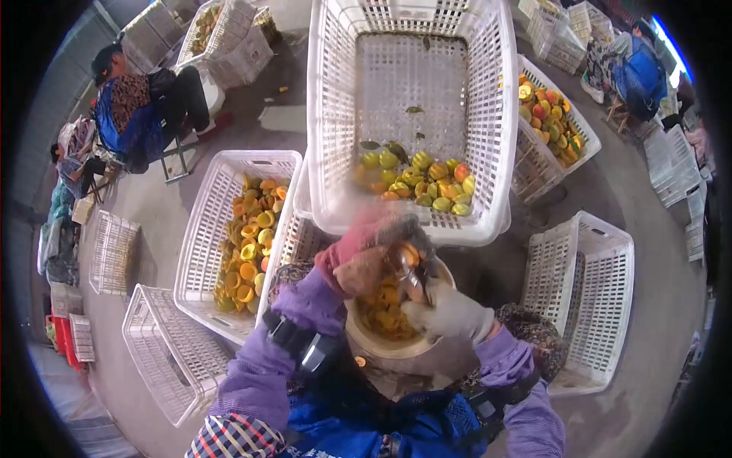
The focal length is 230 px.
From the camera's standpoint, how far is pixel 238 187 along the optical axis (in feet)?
2.546

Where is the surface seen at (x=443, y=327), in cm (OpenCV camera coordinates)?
(9.6, 11.6, 25.9)

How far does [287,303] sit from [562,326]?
1.974 ft

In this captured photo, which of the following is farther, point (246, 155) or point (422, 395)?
point (246, 155)

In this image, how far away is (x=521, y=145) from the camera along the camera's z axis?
23.92 inches

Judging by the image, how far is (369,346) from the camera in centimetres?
49.9

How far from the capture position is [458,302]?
264 mm

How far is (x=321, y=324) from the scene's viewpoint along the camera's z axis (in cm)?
27.8

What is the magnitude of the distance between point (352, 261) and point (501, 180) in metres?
0.301

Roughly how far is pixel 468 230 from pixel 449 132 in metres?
0.307

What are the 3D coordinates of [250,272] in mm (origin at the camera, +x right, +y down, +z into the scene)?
(-339, 117, 625)

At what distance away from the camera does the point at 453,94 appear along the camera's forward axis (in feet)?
1.725

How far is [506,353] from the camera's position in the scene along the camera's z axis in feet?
0.770

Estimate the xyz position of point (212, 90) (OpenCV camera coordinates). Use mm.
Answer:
(-859, -799, 921)

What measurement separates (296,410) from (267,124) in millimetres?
1150

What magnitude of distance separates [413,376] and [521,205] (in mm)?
721

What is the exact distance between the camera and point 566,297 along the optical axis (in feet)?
1.313

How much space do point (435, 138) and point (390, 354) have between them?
0.561 metres

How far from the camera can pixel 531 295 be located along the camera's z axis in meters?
0.624

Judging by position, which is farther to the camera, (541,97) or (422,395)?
(541,97)
